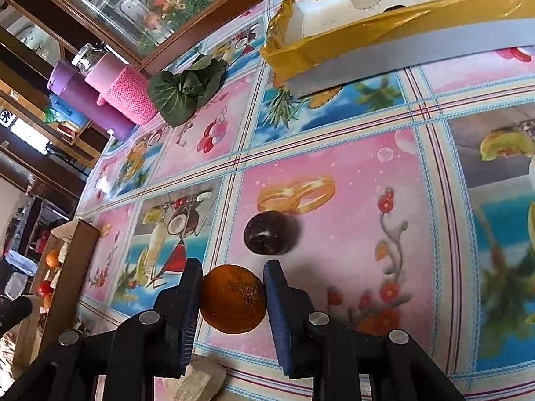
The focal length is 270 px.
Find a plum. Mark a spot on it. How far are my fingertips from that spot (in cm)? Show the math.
Where the fingertips would meet: at (232, 270), depth ≈ 12.9 cm
Plum: at (269, 233), depth ≈ 13.9 cm
Forward = object depth − fingertip depth = 13.9 − 12.9 = 1.0 cm
Right of the fingertips ≈ 2.0 cm
Down from the fingertips ≈ -1.7 cm
Distance = √(forward² + right² + down²) = √(1.0² + 2.0² + (-1.7)²) = 2.8 cm
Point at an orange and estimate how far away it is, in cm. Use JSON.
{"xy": [233, 299], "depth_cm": 10.8}
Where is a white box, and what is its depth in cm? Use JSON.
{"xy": [401, 25], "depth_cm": 11.5}
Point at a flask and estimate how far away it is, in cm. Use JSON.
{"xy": [129, 91], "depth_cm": 42.1}
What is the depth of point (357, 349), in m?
0.07
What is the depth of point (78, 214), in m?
0.49
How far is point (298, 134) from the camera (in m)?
0.19
